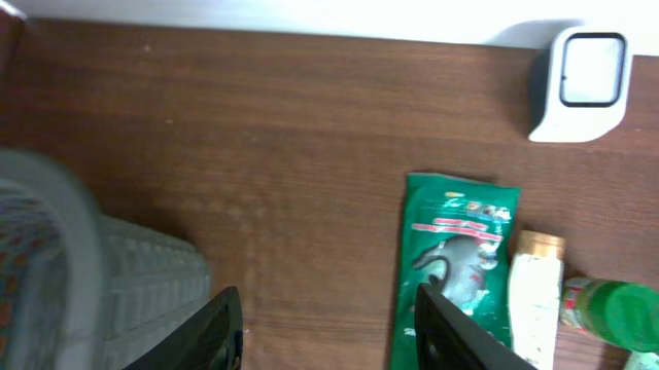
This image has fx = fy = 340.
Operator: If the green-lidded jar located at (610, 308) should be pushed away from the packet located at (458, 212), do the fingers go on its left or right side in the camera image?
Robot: Left.
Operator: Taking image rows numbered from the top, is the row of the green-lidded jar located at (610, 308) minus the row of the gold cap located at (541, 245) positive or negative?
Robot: Positive.
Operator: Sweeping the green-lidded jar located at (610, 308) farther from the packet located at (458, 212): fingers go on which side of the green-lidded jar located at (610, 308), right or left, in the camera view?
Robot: Left.
